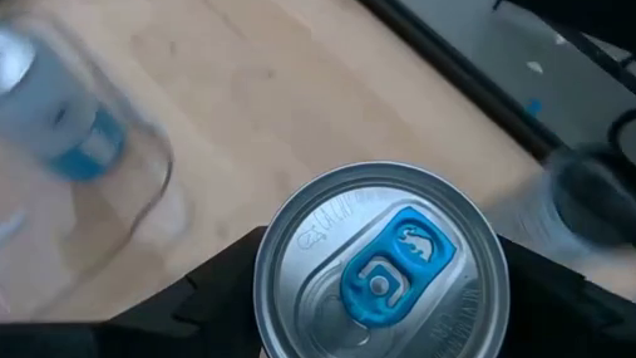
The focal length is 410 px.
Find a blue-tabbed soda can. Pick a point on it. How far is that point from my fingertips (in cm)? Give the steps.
Where the fingertips would meet: pixel (372, 238), depth ≈ 10.9 cm
Blue-tabbed soda can: pixel (3, 79), depth ≈ 21.9 cm
Forward = object depth − fingertip depth = 21.9 − 10.9 = 11.0 cm
Right of the fingertips ≈ -19.0 cm
Down from the fingertips ≈ -6.7 cm
Straight-line distance = √(forward² + right² + down²) = √(11.0² + (-19.0)² + (-6.7)²) = 23.0 cm
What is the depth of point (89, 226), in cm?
31.8
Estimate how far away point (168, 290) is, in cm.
6.9
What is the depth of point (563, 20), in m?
1.45
